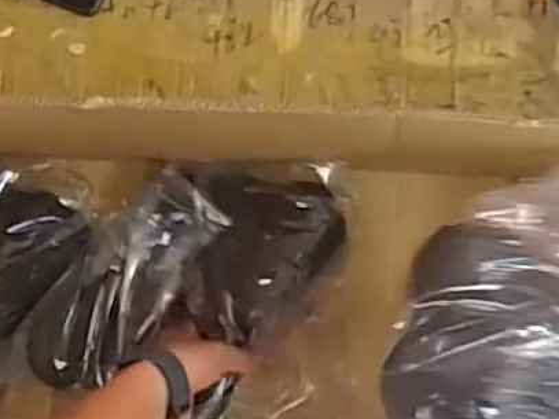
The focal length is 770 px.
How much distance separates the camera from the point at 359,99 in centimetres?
64.2

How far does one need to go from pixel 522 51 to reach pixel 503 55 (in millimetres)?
17

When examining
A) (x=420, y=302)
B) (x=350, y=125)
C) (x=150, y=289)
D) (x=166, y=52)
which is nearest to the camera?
(x=420, y=302)

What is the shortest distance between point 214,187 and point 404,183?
20.8 centimetres

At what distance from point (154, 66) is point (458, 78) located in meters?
0.261

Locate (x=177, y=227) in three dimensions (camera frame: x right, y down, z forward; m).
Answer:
(-0.098, 0.017, 0.760)

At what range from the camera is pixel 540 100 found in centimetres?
62.7

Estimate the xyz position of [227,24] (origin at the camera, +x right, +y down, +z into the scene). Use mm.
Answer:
(-45, -161, 671)

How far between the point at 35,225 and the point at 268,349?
25.5cm

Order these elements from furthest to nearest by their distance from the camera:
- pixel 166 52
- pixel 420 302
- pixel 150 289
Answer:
1. pixel 150 289
2. pixel 166 52
3. pixel 420 302

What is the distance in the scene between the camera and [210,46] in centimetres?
67.1

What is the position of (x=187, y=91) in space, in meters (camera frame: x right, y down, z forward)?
(-0.078, -0.101, 0.665)

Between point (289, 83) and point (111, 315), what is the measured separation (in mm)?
301

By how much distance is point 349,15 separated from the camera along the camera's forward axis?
0.659 metres

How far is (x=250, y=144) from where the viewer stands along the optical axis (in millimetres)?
623

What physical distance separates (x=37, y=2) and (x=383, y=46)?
12.00 inches

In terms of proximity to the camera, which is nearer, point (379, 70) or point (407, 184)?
point (379, 70)

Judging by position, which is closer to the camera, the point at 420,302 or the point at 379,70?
the point at 420,302

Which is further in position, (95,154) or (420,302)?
(95,154)

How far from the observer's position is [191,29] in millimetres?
674

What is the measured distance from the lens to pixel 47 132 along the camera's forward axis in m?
0.616

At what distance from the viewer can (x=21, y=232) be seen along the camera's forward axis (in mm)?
763

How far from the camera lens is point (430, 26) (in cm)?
64.6
